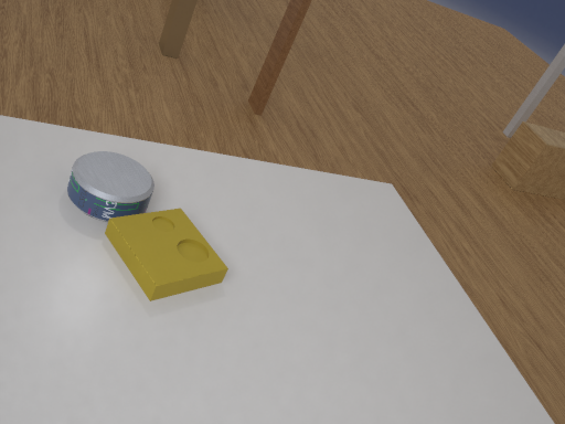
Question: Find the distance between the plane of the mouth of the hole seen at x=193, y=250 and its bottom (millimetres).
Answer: 5 mm

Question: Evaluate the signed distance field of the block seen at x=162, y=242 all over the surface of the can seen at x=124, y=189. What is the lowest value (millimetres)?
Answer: 7 mm

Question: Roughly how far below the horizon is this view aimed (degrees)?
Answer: 32°

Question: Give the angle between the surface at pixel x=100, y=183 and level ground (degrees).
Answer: 1°

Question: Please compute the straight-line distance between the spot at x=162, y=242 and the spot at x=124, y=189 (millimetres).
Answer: 70 mm

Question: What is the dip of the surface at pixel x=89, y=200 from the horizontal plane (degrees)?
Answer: 90°

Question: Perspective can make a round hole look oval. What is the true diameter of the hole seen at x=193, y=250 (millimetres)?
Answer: 33 mm

